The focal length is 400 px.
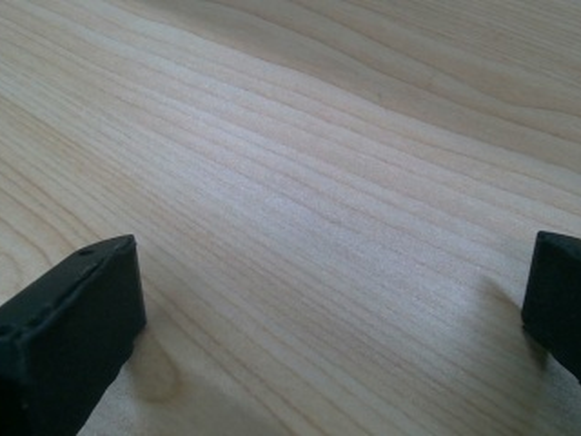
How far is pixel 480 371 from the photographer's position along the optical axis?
0.092 m

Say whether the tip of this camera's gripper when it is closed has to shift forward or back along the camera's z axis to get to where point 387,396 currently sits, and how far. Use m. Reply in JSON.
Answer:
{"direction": "back", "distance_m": 0.022}

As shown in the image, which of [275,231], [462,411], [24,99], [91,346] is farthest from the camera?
[24,99]

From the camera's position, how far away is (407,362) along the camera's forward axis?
93mm

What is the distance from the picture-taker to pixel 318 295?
0.331 feet

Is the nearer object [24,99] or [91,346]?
[91,346]

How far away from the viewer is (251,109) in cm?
12.8

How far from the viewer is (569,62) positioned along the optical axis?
0.135m

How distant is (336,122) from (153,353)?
0.277ft

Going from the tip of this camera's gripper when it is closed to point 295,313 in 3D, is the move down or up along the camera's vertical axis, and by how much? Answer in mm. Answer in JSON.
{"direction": "down", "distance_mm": 17}

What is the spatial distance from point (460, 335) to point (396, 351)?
0.054 ft

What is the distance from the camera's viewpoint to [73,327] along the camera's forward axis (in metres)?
0.061

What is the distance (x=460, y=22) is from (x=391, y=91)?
0.045 m

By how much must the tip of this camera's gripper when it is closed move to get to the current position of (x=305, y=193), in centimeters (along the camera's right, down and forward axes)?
(-0.7, -1.4, 0.2)

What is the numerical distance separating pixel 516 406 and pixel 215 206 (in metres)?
0.090

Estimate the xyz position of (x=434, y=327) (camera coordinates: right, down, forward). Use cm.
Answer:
(3.6, 2.7, 9.7)

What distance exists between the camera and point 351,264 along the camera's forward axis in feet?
0.343

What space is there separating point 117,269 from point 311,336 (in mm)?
48

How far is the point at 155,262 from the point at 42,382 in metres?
0.052

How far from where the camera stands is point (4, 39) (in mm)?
145

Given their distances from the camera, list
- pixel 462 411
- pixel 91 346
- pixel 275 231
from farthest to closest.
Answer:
pixel 275 231, pixel 462 411, pixel 91 346

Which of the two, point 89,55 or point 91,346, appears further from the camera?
point 89,55

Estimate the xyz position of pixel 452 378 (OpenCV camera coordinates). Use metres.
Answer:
(0.038, 0.038, 0.091)

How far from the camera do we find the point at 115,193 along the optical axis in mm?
116

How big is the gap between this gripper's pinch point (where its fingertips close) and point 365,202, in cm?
1.5

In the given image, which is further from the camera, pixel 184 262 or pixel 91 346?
pixel 184 262

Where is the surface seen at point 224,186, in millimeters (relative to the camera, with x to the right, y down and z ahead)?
(-19, -9, 116)
